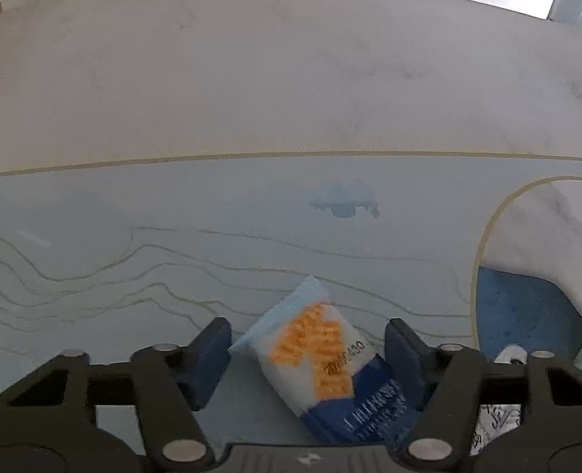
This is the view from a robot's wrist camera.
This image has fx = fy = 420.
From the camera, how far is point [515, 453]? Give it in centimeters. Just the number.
5.3
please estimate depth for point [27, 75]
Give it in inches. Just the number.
11.3
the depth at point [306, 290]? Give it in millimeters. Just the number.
172
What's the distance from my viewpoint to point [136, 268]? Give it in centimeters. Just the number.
18.7
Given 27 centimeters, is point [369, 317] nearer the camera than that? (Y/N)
Y.
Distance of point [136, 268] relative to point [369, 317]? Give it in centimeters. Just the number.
10.9
